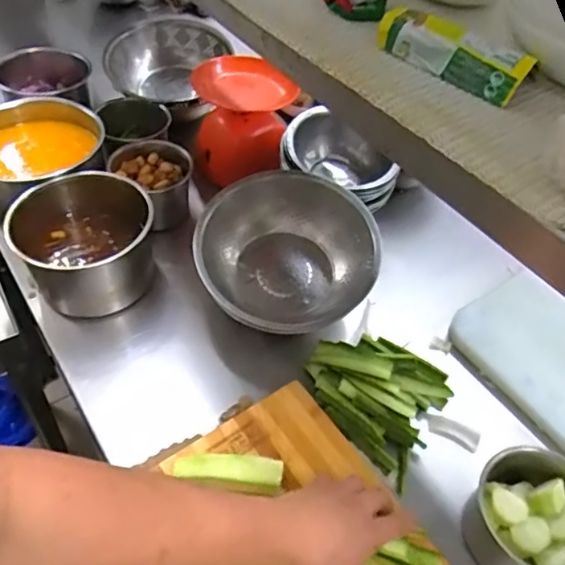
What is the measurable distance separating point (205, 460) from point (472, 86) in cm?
42.6

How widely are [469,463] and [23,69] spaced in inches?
37.47

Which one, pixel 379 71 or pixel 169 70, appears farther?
pixel 169 70

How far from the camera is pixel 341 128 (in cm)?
84.2

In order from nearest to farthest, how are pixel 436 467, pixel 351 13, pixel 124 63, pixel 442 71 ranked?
1. pixel 442 71
2. pixel 351 13
3. pixel 436 467
4. pixel 124 63

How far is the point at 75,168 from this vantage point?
759 mm

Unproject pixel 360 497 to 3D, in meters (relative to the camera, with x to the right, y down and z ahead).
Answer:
(0.074, 0.202, 0.523)

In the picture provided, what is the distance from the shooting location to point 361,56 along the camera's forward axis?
1.374 feet

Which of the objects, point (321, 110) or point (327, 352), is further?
point (321, 110)

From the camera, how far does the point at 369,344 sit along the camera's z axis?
0.714 metres

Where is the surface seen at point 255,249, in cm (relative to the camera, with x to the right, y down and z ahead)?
(-3.9, -4.7, 78.1)

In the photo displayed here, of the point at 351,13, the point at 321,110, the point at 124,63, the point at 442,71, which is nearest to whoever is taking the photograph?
the point at 442,71

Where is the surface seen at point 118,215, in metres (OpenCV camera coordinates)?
(-0.238, -0.097, 0.799)

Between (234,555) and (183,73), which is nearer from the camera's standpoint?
(234,555)

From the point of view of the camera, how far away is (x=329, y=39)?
1.438ft

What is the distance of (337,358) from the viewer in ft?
2.279

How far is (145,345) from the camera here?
0.738 meters

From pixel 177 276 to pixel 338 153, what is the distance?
1.044 ft

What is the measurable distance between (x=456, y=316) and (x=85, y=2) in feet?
3.981

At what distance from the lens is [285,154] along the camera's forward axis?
814 millimetres

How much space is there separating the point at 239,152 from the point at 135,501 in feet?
2.168

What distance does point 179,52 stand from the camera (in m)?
1.073

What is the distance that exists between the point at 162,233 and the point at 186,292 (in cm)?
11.5
